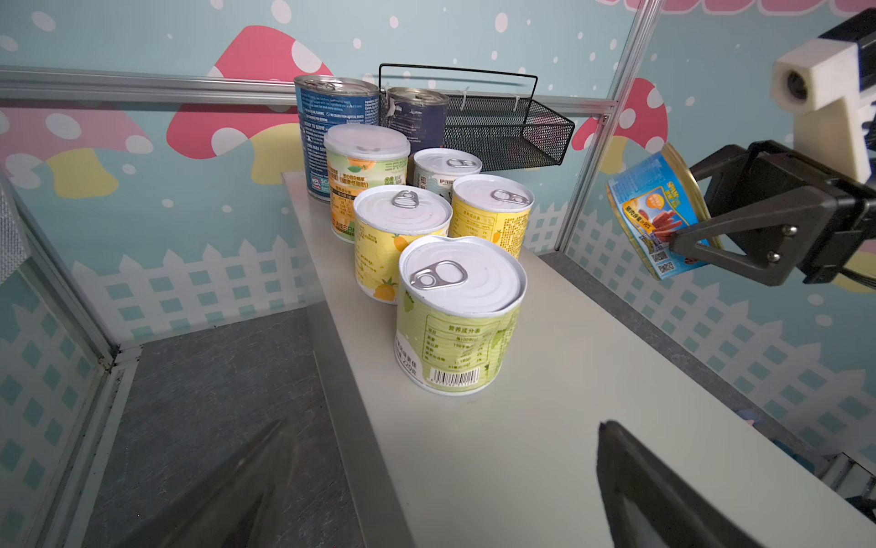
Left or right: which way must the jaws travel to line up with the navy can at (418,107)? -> left
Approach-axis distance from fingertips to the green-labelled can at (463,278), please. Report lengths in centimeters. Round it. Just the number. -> 9
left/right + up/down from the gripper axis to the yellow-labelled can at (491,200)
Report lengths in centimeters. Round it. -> 4 to the right, 1 up
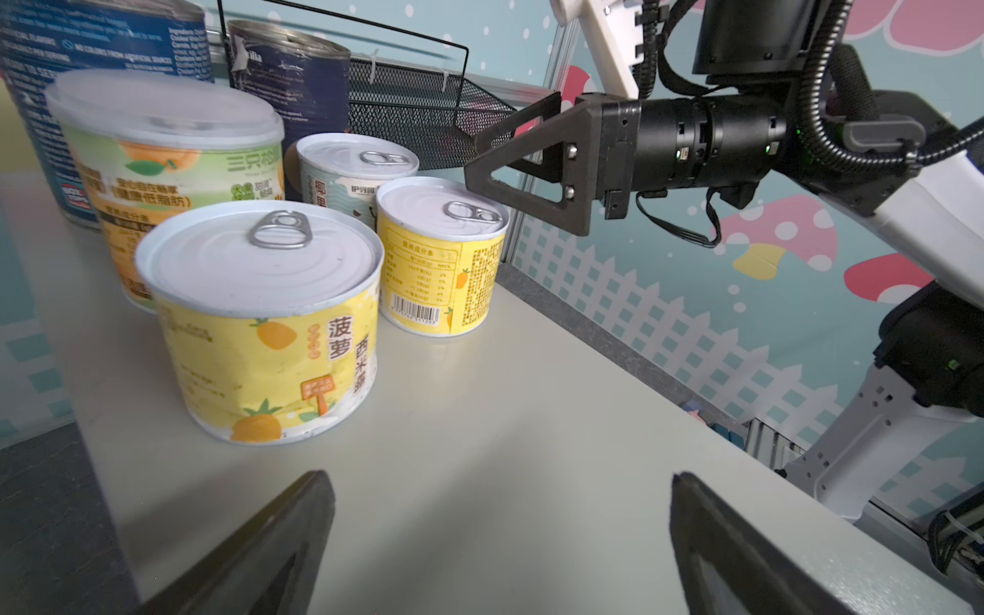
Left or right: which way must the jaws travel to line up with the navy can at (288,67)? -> left
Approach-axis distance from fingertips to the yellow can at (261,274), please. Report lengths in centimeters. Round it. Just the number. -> 5
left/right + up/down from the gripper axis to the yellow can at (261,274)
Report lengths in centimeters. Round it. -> 8 to the left, 4 up
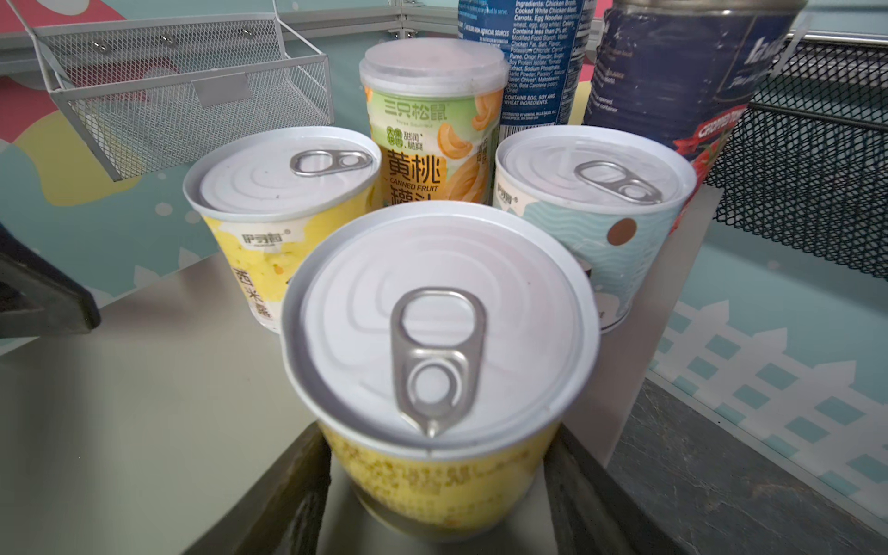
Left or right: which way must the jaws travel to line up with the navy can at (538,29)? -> right
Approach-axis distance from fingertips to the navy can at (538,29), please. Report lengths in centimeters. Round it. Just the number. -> 15
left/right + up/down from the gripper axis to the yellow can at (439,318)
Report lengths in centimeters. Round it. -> 0 to the right, 4 up
